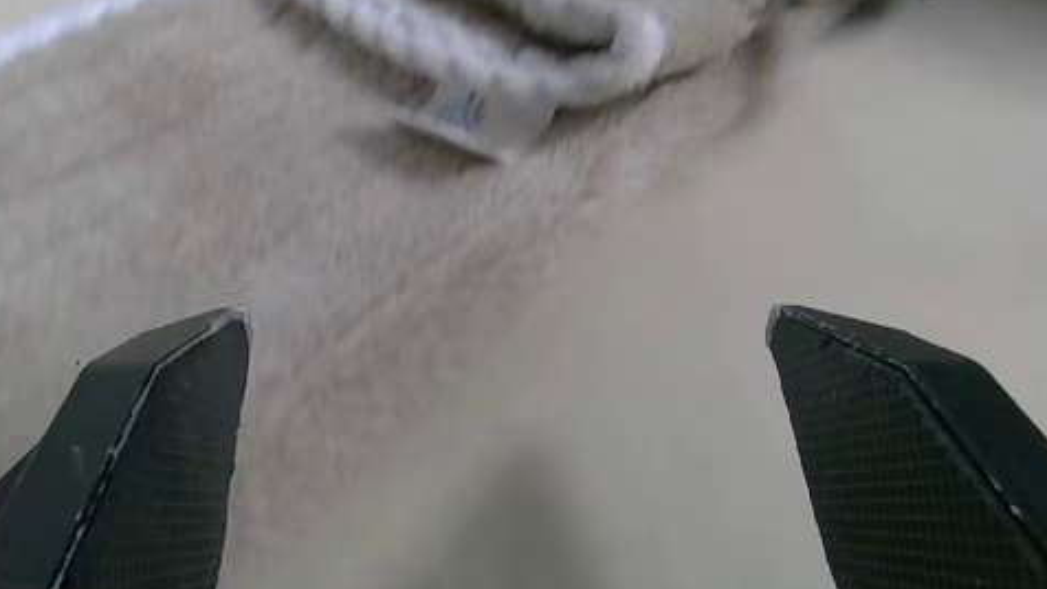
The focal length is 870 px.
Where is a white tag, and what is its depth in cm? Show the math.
Location: (498, 126)
Edge pixels: (415, 110), (541, 134)
Size in the image = √((541 − 415)² + (134 − 110)²) = 128 px
True size ≈ 2.5 cm
Depth = focal length × true size / size in the image = 870 × 2.5 / 128 = 17.0 cm
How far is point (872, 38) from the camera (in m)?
0.199
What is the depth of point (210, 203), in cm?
15.3
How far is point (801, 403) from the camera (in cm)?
9.6
